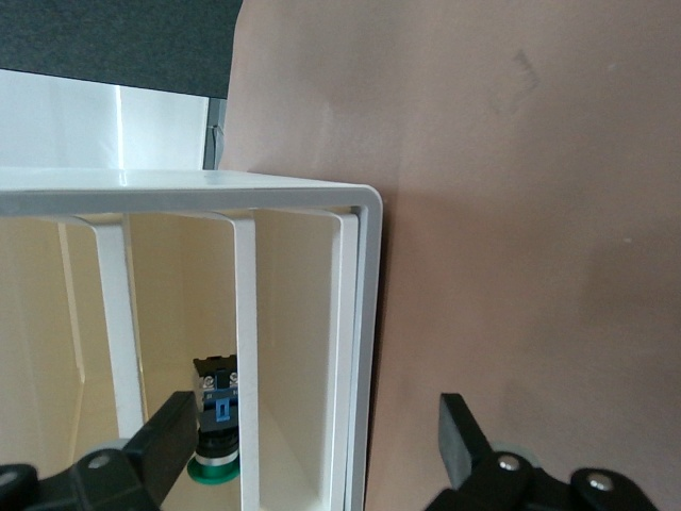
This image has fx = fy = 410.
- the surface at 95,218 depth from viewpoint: 7.7 inches.
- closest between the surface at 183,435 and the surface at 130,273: The surface at 183,435.
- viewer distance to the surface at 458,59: 8.3 inches.
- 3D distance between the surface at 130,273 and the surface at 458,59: 8.0 inches.
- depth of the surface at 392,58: 10.2 inches.
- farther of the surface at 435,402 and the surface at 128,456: The surface at 435,402.
